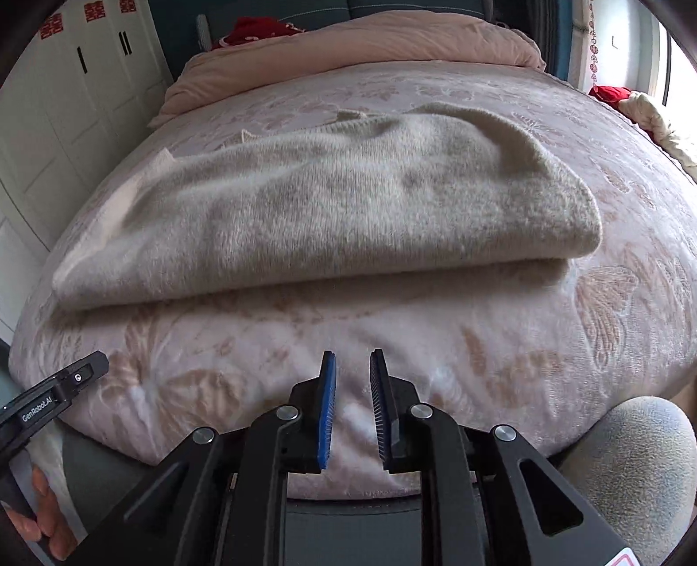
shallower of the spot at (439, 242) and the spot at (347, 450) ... The spot at (347, 450).
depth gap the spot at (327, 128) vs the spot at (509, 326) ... 0.109 m.
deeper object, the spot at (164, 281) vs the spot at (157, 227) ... The spot at (157, 227).
